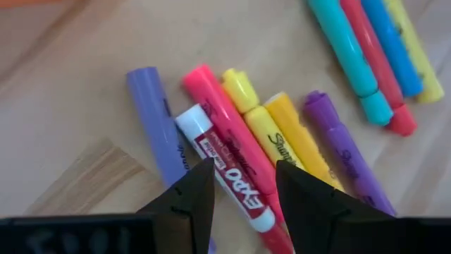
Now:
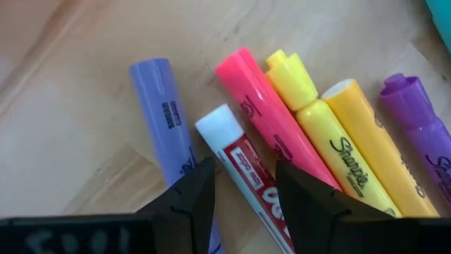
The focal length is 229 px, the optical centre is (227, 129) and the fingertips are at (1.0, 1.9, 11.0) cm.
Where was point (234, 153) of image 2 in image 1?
[203, 142]
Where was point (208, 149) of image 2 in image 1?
[184, 138]
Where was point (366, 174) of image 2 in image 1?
[295, 161]
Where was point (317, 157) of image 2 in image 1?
[258, 147]
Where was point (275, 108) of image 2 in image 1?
[228, 110]
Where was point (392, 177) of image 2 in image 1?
[313, 163]
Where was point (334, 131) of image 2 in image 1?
[271, 128]
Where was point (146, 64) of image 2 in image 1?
[141, 71]
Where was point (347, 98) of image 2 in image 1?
[281, 106]
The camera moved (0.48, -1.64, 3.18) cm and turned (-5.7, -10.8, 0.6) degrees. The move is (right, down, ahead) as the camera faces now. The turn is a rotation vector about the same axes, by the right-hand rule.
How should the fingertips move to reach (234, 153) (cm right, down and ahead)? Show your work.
In image 1: (203, 142)
Lens distortion: small
Corrected for the turn = (203, 142) rotated by (5.7, 10.8, -0.6) degrees = (246, 119)
Parallax in y = 119 - 153 = -34 px
Pixels from centre = 119 - 129 = -10 px
Depth = (focal length * move down - pixels from centre * move ahead) / parallax = (229 * (-1.64) - (-10) * 3.18) / (-34) = (-375.56 - (-31.8)) / (-34) = -343.76 / (-34) = 10.1 cm
Right of the camera = (x - centre x) * depth / focal length = (234 - 227) * 10.1 / 229 = 0.3 cm
Down from the camera = (y - centre y) * depth / focal length = (153 - 129) * 10.1 / 229 = 1.1 cm
From the fingertips = (right, down, depth) - fingertips = (0.3, 1.1, 10.1) - (1.0, 1.9, 11.0) = (-0.7, -0.8, -0.9) cm
If I closed now, would that point be between the fingertips? maybe
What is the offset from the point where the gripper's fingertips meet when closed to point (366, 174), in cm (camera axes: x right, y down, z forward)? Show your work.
In image 1: (295, 161)
Lens distortion: small
Corrected for the turn = (295, 161) rotated by (5.7, 10.8, -0.6) degrees = (345, 139)
Parallax in y = 139 - 174 = -35 px
Pixels from centre = 139 - 129 = 10 px
Depth = (focal length * move down - pixels from centre * move ahead) / parallax = (229 * (-1.64) - 10 * 3.18) / (-35) = (-375.56 - 31.8) / (-35) = -407.36 / (-35) = 11.6 cm
Right of the camera = (x - centre x) * depth / focal length = (366 - 227) * 11.6 / 229 = 7.0 cm
Down from the camera = (y - centre y) * depth / focal length = (174 - 129) * 11.6 / 229 = 2.3 cm
From the fingertips = (right, down, depth) - fingertips = (7.0, 2.3, 11.6) - (1.0, 1.9, 11.0) = (6.0, 0.4, 0.6) cm
If I closed now, would that point be between the fingertips? no
